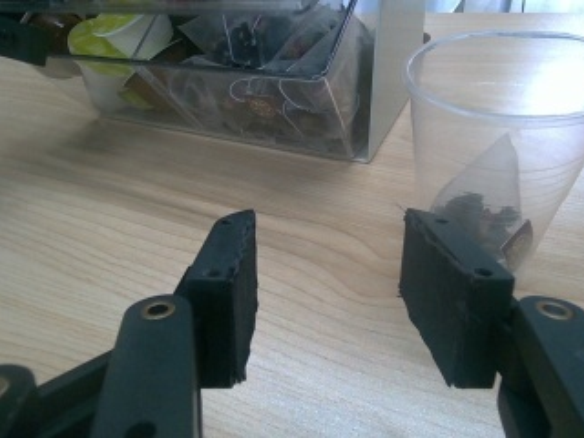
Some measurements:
Estimate the true distance between the point at 579,150 and the point at 334,289. Round it.
=> A string stretched from the point at 579,150 to the point at 334,289 would measure 11 centimeters.
How far does the point at 331,292 lie from the point of view of this shot? Round it.
=> The z-distance from the camera to the point at 331,292 is 19 centimeters.
How far does the camera sit from the point at 340,106? Round it.
=> The depth at the point at 340,106 is 21 centimeters.
Find the depth of the point at 168,159. Round it.
=> The z-distance from the camera to the point at 168,159 is 29 centimeters.
i need the depth for the point at 579,150
Round it.
=> The distance from the camera to the point at 579,150 is 12 centimeters.
Give the depth of the point at 269,243 relative to the camera. Round it.
=> The range from the camera to the point at 269,243 is 22 centimeters.
Estimate, in the real 3D scene, the distance from the point at 269,243 to the point at 168,159. Round it.
=> Taking depth into account, the point at 269,243 and the point at 168,159 are 12 centimeters apart.
Can you tell how far the point at 331,338 is from the camera? Round it.
=> The camera is separated from the point at 331,338 by 17 centimeters.
